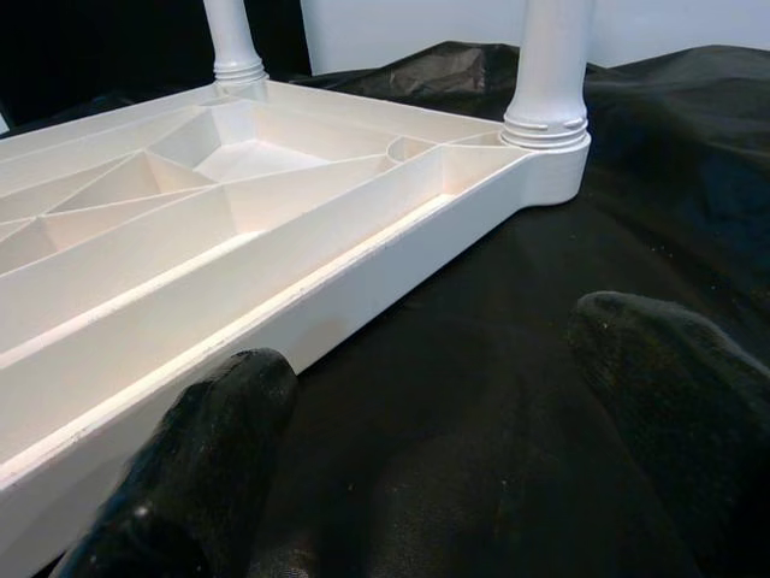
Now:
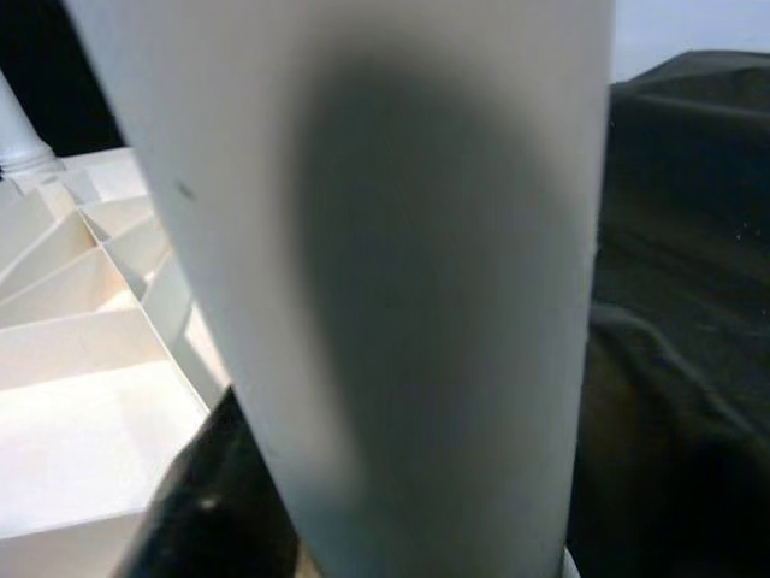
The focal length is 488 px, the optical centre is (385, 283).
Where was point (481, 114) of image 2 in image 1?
out of view
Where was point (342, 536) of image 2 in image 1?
out of view
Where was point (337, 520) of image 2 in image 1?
out of view
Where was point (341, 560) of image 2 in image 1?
out of view
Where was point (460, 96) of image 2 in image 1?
out of view
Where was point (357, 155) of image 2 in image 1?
out of view
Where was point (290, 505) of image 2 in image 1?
out of view
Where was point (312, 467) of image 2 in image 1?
out of view
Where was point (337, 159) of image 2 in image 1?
out of view
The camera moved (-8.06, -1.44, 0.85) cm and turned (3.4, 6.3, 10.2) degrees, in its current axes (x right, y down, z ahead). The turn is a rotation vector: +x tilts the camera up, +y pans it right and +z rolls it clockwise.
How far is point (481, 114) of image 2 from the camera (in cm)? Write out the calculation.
Same point in image 1: out of view, so can't triangulate
Depth by eye ≈ 4.3 cm
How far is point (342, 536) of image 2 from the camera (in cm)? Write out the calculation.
Same point in image 1: out of view, so can't triangulate
Depth by eye ≈ 6.0 cm
